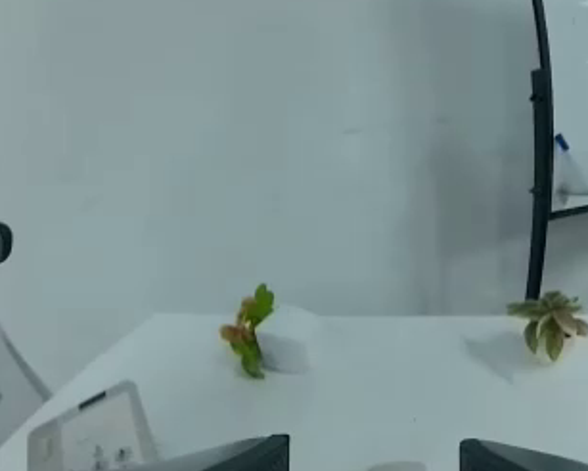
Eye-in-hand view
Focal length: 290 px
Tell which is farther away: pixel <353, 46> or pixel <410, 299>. Pixel <410, 299> is farther.
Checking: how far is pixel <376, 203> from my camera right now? 79.3 cm, roughly.
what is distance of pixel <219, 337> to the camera About 50.6 cm from the camera.
